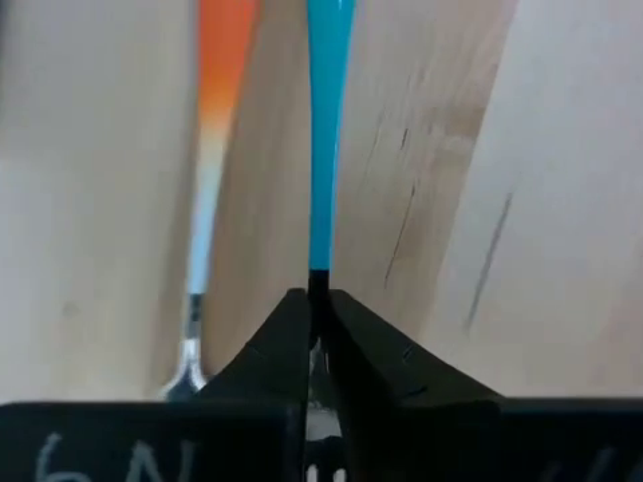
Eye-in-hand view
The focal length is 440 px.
Q: Out of the point at [109, 169] and the teal-handled fork near [323, 149], which is closer in?
a. the teal-handled fork near [323, 149] b. the point at [109, 169]
A: a.
Q: If you measured straight from the teal handle near [320, 267] to the coral-handled fork near [221, 119] with a ruler, what would you get?
a. 2 centimeters b. 5 centimeters c. 11 centimeters
A: b.
Q: From the point at [182, 170], how far is the teal-handled fork near [323, 149]?
a. 4 centimeters b. 2 centimeters
A: a.
Q: Depth to the coral-handled fork near [221, 119], please.
a. 39 centimeters b. 12 centimeters c. 21 centimeters
A: b.
Q: Give me the depth of the point at [503, 164].
a. 11 centimeters b. 7 centimeters c. 18 centimeters
A: a.
